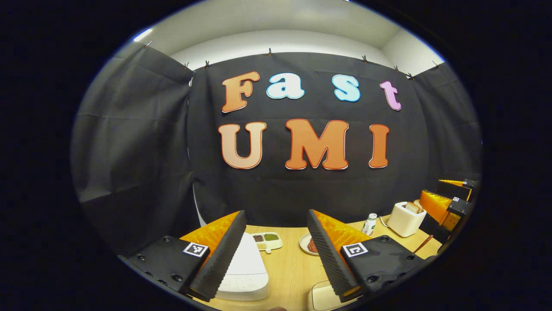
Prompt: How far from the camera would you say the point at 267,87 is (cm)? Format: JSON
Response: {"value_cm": 74.5}

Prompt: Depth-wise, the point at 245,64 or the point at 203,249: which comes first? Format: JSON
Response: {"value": "point at 203,249"}

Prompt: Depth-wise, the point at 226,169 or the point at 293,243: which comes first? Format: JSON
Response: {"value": "point at 293,243"}

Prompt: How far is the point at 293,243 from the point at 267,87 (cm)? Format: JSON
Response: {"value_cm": 98.9}

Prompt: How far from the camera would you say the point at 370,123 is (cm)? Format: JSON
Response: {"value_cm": 64.5}

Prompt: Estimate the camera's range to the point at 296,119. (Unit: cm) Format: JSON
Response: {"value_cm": 71.8}

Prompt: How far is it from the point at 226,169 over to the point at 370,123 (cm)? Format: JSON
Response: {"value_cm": 95.3}

